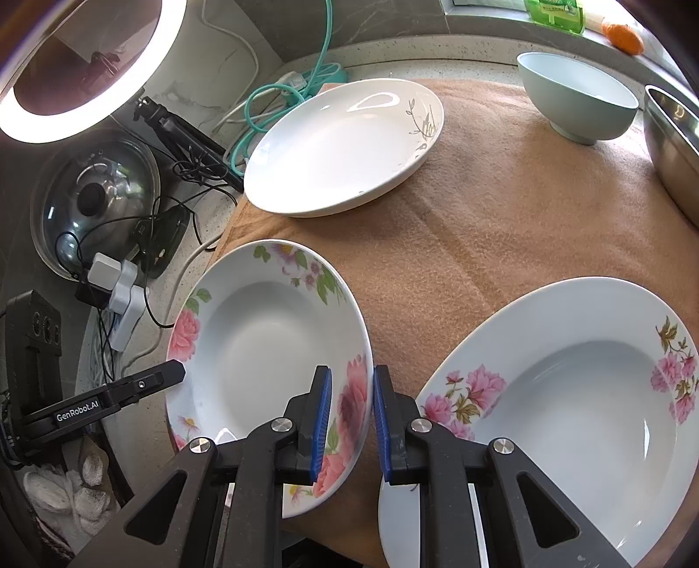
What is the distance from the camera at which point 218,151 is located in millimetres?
368

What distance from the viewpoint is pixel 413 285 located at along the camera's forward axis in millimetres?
157

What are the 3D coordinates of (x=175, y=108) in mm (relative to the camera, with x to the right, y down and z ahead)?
(-285, -318, 283)

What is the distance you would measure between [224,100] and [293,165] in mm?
321

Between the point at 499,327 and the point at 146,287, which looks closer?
the point at 499,327

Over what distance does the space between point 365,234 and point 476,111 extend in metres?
0.164

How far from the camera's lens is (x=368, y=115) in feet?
0.708

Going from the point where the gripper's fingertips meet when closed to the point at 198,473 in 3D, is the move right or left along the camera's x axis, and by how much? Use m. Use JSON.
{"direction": "left", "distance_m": 0.041}

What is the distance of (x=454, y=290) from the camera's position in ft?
0.478

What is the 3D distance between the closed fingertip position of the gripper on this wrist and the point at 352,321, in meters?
0.028

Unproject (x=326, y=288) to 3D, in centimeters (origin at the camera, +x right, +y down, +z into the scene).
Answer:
(-1.3, -0.8, 14.5)

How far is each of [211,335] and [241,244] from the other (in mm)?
86

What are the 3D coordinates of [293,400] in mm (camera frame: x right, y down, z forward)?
(-22, 37, 97)

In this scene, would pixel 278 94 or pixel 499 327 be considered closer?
pixel 499 327

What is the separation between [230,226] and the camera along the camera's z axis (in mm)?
241

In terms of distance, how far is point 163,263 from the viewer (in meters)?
0.351

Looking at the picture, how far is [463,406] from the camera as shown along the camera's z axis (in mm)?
106

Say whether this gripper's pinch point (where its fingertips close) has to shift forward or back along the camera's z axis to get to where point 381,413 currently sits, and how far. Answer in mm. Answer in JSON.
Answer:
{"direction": "back", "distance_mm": 41}

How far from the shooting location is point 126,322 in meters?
0.335

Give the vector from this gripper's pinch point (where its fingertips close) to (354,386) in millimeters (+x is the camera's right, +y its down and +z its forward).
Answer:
(1, 3, -4)

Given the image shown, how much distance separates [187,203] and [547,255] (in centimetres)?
50.4

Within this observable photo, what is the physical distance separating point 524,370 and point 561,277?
6.6 cm

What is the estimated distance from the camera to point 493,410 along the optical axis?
4.07 inches

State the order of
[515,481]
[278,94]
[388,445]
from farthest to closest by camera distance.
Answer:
[278,94], [388,445], [515,481]

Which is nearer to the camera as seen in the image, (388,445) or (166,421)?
(388,445)

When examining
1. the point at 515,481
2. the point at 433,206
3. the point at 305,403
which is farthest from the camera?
the point at 433,206
